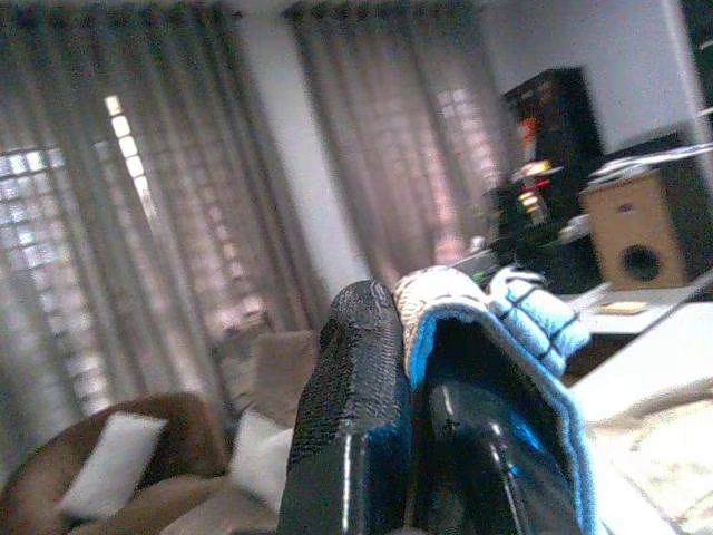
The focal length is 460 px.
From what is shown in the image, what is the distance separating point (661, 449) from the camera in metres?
0.68

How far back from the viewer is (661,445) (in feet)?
2.27

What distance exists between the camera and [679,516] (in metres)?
0.57

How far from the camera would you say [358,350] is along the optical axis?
70mm

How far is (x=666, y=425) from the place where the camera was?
72.2 centimetres

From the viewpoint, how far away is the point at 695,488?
0.59 m

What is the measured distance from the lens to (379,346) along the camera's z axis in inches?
2.78

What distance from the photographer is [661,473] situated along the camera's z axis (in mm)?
646
